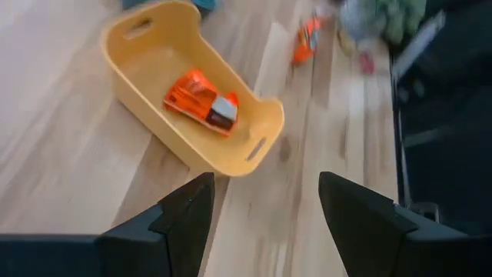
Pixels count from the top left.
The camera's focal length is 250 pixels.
Before approaching the orange wrapped candy at pixel x=203, y=104, the arm must first move 5.2 centimetres to the left and 0.7 centimetres up.
From the current fingertip position, the yellow-orange bin at pixel x=146, y=57 is reached by moving 10.8 centimetres to the left, 4.9 centimetres up and 15.4 centimetres forward.
Depth-wise, along the approach, the orange wrapped candy at pixel x=203, y=104 lies in front of the fingers by 13.5 centimetres.
